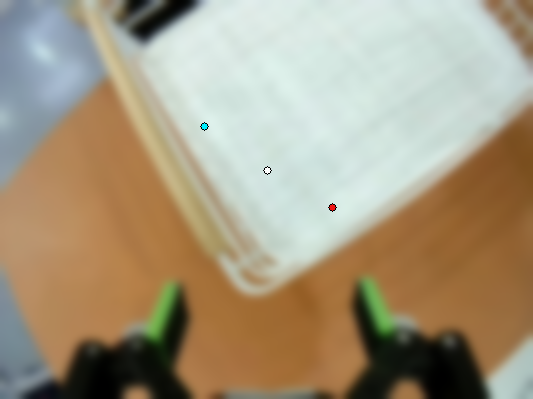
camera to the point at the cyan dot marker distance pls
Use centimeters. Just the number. 31.3
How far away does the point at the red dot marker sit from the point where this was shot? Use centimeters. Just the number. 29.1
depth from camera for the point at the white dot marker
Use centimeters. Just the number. 30.2
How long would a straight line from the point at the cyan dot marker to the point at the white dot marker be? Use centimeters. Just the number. 8.4
